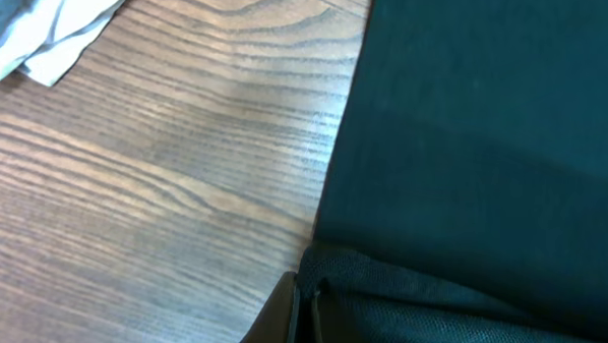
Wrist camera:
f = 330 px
Less than 40 cm between the lens and the surface at 569,240? Reply YES or NO.
YES
the depth at the surface at 422,13 (centimetres)?
19.7 cm from the camera.
the depth at the surface at 561,213 (centimetres)?
Roughly 20.3 cm.
Please report the distance between the lens and the surface at 110,293. Measure in centimetres.
The surface at 110,293 sits about 19.6 cm away.
Range to the surface at 306,152 (centimetres)?
It's about 19.7 cm away.
